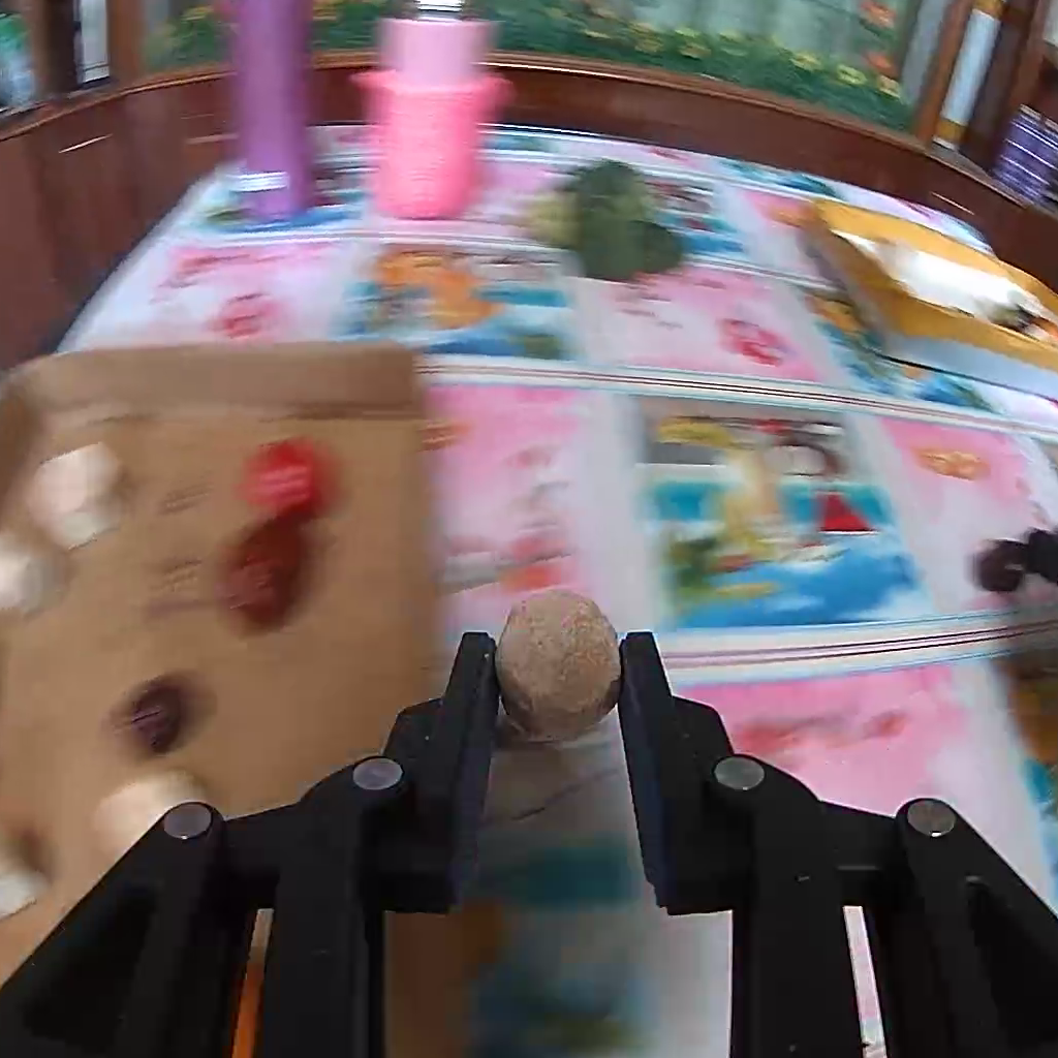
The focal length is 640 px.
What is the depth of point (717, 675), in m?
0.208
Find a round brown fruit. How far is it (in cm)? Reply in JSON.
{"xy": [557, 677], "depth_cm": 10.6}
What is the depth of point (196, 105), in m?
0.979
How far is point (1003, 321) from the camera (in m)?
0.437
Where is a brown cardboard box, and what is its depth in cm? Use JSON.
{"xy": [78, 604], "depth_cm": 18.1}
